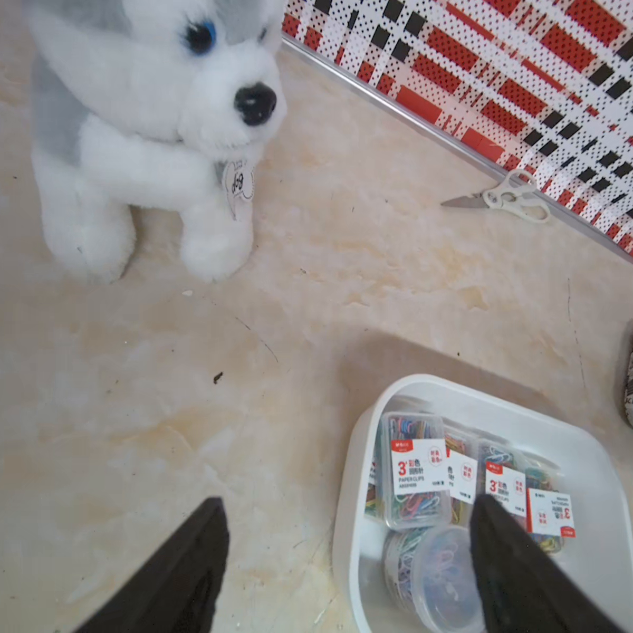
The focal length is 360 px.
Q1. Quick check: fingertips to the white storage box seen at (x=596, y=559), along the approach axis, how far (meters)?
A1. around 0.115 meters

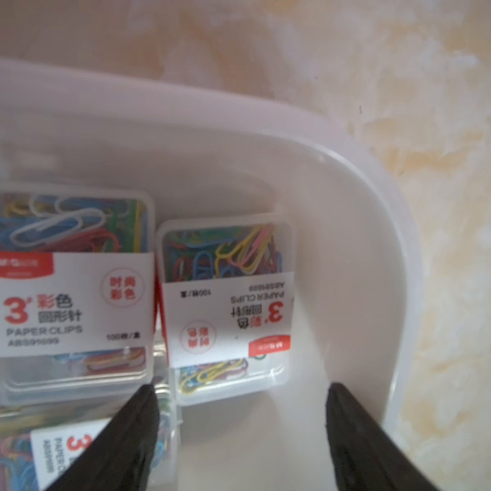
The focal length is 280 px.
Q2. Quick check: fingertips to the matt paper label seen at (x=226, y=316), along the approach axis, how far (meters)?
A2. around 0.018 meters

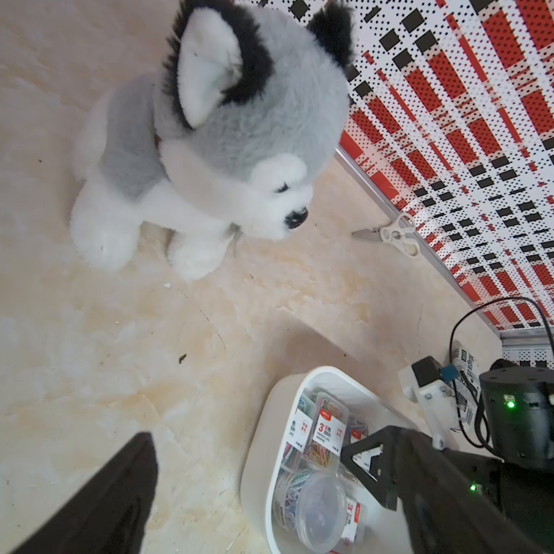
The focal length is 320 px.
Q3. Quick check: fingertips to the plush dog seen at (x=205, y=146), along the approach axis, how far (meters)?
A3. around 0.102 meters

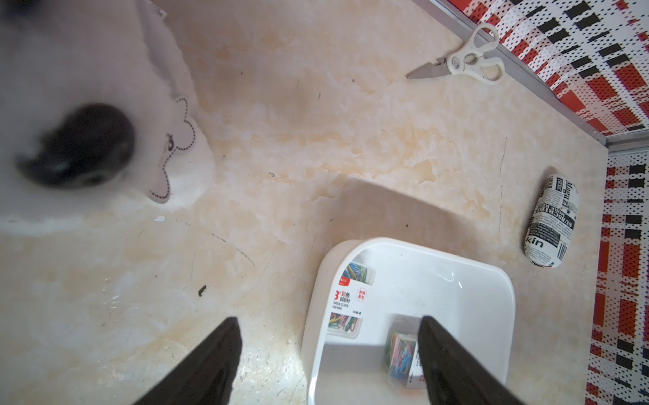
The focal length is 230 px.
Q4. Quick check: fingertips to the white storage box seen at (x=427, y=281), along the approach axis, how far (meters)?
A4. around 0.156 meters

